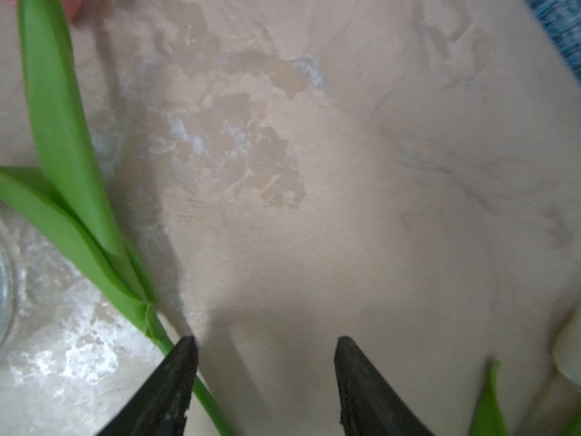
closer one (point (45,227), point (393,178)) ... Point (45,227).
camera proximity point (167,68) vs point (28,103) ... Point (28,103).
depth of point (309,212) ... 12 centimetres.
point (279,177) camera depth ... 12 centimetres.
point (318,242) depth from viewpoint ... 12 centimetres.
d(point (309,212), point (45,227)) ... 11 centimetres.
